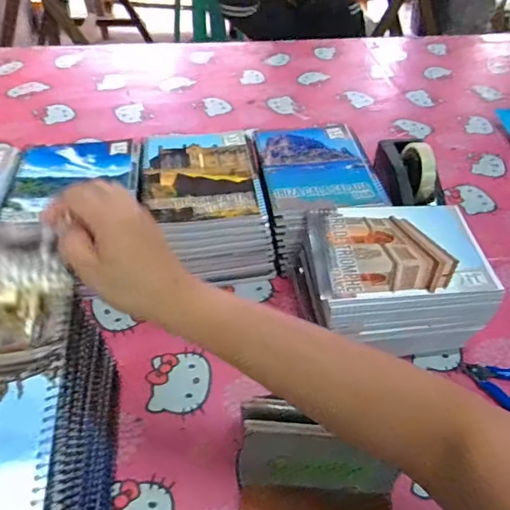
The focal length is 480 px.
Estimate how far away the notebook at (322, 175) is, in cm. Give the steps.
Edges: (254, 132), (389, 204)
Physical size ≈ 21.9 cm
Size in pixels = sqrt((389 - 254)^2 + (204 - 132)^2) = 153 px
Distance = focal length * physical size / size in pixels = 480 * 21.9 / 153 = 68.7 cm
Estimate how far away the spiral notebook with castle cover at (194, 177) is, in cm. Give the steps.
Edges: (140, 178), (258, 178)
Physical size ≈ 16.3 cm
Size in pixels = 258 - 140 = 118 px
Distance = focal length * physical size / size in pixels = 480 * 16.3 / 118 = 66.3 cm
